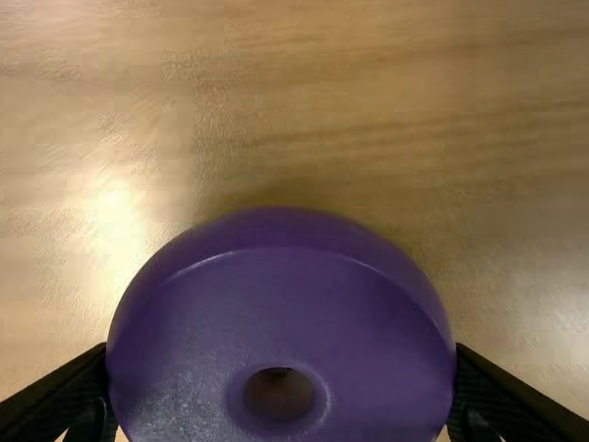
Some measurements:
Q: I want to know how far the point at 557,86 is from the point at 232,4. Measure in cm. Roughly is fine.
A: 8 cm
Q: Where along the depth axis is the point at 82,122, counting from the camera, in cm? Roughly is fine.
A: 10 cm
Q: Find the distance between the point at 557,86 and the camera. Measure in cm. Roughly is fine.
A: 10 cm
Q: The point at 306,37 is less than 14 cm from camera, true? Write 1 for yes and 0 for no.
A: 1
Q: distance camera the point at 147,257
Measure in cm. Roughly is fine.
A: 11 cm
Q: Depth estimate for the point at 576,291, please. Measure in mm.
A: 113 mm
